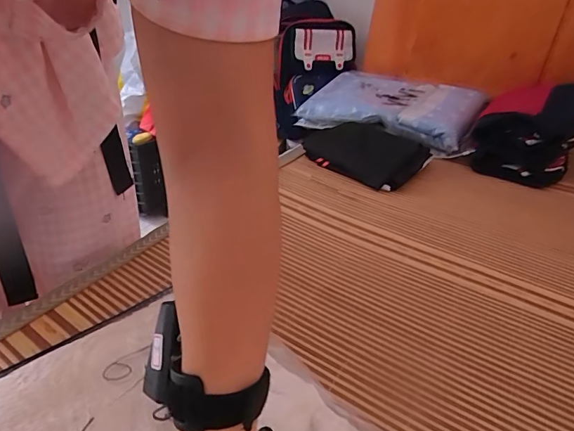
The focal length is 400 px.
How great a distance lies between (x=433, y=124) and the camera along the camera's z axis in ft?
2.984

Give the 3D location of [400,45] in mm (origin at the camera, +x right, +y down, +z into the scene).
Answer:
(326, -491, 1166)

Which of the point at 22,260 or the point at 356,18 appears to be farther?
the point at 356,18

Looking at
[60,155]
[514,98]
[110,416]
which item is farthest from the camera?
[514,98]

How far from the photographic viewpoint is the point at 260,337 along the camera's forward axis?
0.809 ft

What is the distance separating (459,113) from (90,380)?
0.987 m

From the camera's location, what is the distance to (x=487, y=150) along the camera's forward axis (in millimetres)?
865

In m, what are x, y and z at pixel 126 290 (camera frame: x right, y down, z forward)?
(-0.187, 0.087, 0.462)

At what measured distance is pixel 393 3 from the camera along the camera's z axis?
1.148 metres

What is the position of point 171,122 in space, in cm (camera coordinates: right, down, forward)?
(-6.2, -5.0, 21.3)

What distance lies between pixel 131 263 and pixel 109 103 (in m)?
0.194

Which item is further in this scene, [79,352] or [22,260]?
[22,260]

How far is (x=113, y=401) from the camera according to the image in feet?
1.063

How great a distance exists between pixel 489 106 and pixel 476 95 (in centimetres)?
4.4

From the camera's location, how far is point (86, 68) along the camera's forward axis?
0.407 m

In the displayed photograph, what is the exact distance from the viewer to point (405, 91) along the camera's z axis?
3.594 feet

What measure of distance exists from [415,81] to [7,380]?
1138 mm

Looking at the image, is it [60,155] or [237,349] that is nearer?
[237,349]

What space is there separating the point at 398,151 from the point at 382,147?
37mm

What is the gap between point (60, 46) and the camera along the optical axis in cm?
38.6

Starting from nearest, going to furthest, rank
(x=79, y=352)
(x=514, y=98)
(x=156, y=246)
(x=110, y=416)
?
(x=110, y=416) < (x=79, y=352) < (x=156, y=246) < (x=514, y=98)

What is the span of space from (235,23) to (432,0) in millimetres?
1146

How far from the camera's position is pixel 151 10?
185 millimetres
